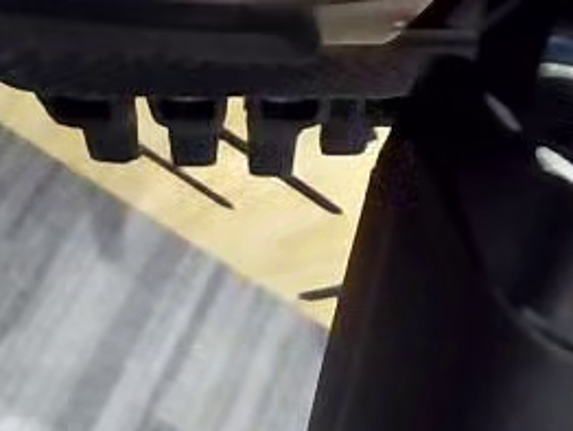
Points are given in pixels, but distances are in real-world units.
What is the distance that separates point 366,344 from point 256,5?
0.114 feet

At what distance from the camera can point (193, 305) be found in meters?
0.702

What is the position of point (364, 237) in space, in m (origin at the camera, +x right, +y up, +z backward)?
(0.008, -0.002, -0.071)

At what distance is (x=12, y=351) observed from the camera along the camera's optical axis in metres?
0.593

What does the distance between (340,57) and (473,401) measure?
1.41 inches

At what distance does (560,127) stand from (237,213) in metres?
0.575

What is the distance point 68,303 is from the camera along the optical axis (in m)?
0.630

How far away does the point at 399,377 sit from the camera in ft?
0.203

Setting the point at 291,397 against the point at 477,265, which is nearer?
the point at 477,265

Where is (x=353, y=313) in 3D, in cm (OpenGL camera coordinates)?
(0.7, -1.1, -7.1)

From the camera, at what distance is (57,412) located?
2.000 ft

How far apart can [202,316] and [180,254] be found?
0.233ft

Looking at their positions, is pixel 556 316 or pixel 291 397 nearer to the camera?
pixel 556 316

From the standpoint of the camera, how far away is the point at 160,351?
676 millimetres

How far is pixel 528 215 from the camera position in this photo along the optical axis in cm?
5.2

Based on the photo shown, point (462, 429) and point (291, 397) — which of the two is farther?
point (291, 397)

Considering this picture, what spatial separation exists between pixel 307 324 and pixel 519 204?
730mm

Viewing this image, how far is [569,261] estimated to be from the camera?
0.050 meters

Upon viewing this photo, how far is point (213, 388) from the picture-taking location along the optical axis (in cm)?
70.2

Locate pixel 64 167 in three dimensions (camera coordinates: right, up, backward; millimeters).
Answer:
(-225, 48, -645)

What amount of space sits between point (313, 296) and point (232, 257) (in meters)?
0.100
